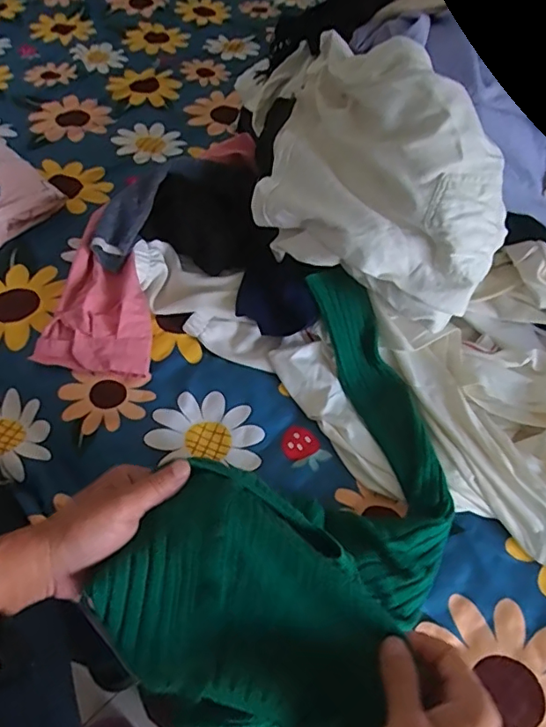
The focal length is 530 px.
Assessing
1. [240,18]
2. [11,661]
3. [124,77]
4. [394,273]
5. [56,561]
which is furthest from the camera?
[240,18]

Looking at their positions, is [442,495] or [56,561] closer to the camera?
[56,561]

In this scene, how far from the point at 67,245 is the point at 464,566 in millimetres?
686

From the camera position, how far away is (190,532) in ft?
1.313

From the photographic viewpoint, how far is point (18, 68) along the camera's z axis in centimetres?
111.4

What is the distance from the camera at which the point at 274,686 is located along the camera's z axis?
1.363 ft

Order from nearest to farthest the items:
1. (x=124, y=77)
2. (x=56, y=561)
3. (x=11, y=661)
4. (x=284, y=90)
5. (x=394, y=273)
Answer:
(x=56, y=561), (x=11, y=661), (x=394, y=273), (x=284, y=90), (x=124, y=77)

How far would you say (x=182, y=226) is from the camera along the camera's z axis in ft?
2.534

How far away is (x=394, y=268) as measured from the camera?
58.8 centimetres

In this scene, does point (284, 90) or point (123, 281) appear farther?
point (284, 90)

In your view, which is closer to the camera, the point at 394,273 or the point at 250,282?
the point at 394,273

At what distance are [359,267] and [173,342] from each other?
0.872ft

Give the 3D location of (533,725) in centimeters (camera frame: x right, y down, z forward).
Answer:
(23.0, 32.0, 46.8)

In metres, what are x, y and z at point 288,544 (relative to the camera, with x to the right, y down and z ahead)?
(0.012, 0.140, 0.411)

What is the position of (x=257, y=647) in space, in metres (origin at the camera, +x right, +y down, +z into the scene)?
(-0.012, 0.215, 0.402)

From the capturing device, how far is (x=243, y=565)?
39.7 centimetres

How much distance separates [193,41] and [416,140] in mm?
928

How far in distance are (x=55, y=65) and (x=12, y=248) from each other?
578mm

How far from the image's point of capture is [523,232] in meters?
0.671

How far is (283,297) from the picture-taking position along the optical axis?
2.165ft

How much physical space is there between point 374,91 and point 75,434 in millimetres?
519

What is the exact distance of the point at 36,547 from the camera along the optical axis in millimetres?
377

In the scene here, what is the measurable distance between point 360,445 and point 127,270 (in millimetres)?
373
